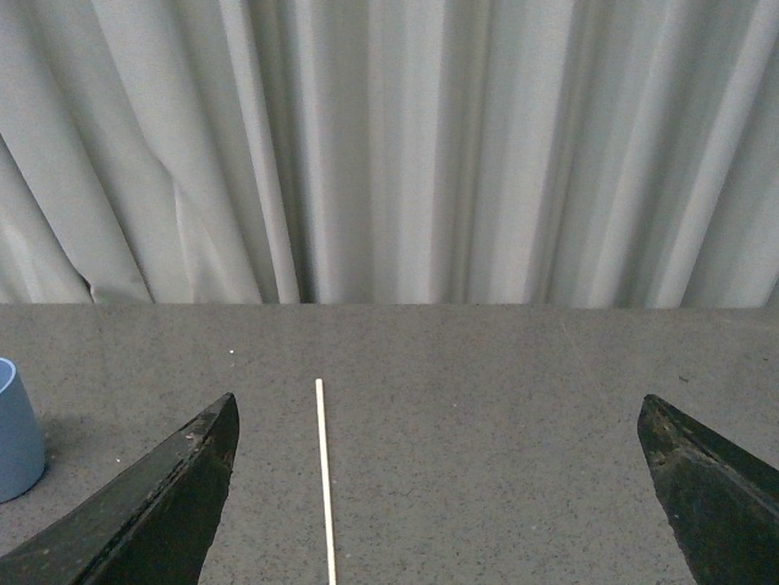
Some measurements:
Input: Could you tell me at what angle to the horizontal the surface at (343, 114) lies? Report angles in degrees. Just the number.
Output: 88
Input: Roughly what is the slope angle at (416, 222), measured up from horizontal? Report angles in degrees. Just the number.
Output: 88
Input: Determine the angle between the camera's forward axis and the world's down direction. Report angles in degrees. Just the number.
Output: 61
